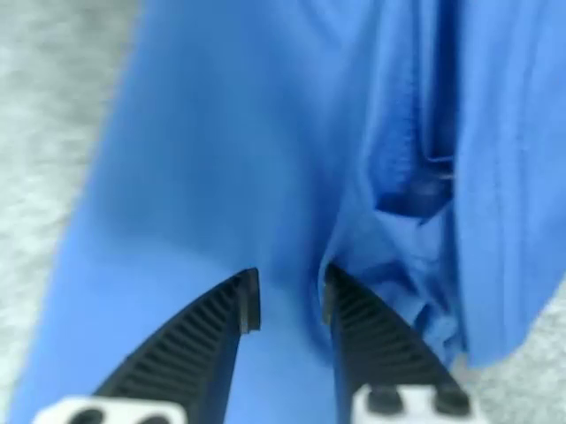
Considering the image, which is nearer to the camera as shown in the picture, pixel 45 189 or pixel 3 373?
pixel 45 189

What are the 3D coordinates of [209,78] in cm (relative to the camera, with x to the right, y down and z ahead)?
(-2.2, -4.0, 11.7)

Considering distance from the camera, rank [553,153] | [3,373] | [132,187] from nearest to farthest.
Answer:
[553,153] → [132,187] → [3,373]

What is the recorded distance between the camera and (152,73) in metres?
0.120

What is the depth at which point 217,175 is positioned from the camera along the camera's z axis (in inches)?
4.82

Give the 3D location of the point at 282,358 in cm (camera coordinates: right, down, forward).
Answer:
(0.0, 5.0, 13.9)

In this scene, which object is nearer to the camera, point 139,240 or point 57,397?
point 139,240

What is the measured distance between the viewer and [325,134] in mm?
116

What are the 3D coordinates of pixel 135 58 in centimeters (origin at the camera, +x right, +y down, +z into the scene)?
(-4.4, -4.6, 12.0)

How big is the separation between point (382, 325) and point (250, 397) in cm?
6.9

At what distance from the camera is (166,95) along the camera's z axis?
12.2 cm

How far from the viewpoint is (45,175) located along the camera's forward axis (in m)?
0.137

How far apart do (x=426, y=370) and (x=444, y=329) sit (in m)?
0.049

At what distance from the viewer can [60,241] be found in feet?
0.472

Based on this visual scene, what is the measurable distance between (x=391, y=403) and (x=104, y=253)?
110 mm

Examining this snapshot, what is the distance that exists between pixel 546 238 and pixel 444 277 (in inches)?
1.21

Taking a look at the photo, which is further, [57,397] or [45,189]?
[57,397]

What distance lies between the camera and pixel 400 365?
88mm

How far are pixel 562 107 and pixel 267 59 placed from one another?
81 mm

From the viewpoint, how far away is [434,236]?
12.0 cm

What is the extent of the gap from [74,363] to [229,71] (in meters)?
0.129

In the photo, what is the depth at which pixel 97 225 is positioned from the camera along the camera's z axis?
0.456 ft

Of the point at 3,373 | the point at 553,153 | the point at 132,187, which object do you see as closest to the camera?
the point at 553,153
